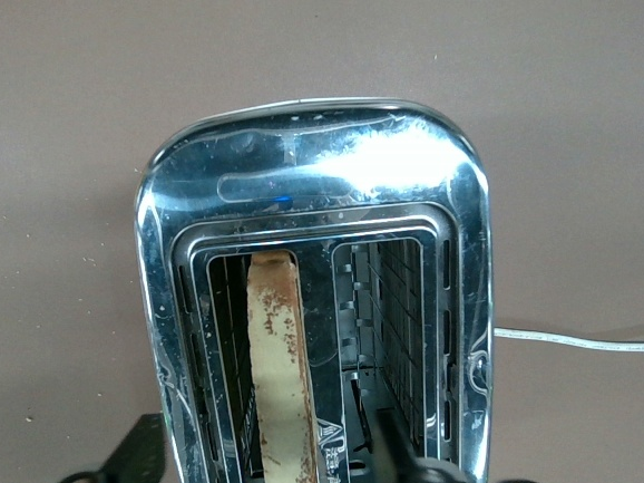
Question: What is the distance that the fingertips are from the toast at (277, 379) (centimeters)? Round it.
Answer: Approximately 2 centimeters

